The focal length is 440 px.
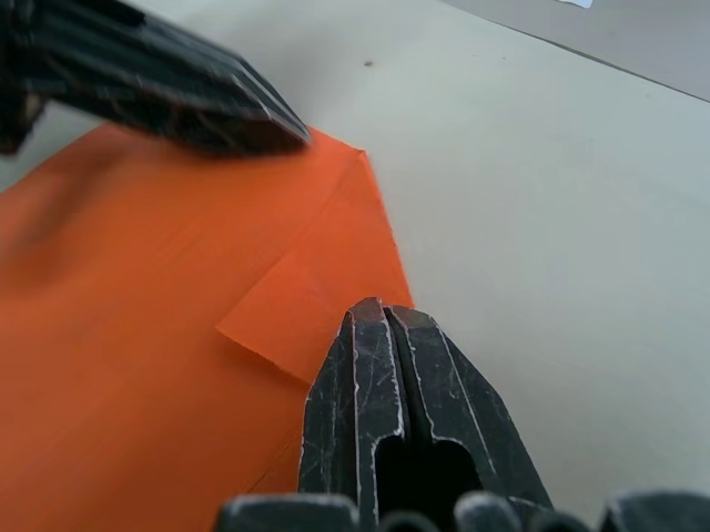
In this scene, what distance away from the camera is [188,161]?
13.8 cm

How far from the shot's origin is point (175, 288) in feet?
0.360

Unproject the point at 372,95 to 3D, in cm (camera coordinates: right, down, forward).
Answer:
(0.6, -6.1, 15.6)

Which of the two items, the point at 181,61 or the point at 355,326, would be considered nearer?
the point at 355,326

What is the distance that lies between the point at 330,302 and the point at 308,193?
0.039m

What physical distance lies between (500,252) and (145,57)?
10.8 cm

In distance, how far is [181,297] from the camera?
4.24 inches

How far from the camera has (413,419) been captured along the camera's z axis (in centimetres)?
6.2

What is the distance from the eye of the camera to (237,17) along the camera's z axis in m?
0.182

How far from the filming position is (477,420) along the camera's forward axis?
0.062 metres

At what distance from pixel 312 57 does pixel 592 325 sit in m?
0.137

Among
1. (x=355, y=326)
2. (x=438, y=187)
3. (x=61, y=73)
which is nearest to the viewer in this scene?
(x=355, y=326)

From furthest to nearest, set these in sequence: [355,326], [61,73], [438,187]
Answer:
[438,187]
[61,73]
[355,326]

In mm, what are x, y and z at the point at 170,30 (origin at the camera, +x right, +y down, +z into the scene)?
(-50, -62, 114)

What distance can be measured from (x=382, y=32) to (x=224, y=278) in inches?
5.03

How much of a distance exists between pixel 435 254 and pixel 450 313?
18 mm

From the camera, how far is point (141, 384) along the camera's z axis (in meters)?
0.096

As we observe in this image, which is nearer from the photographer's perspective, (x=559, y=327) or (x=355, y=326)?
(x=355, y=326)

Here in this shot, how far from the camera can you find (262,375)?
9.5 centimetres

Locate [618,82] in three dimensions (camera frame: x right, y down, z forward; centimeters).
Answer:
(10.0, -6.8, 16.2)

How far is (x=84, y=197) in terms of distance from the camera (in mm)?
129

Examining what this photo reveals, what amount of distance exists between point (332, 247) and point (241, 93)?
0.051 m

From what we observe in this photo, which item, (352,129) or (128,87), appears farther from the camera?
(352,129)
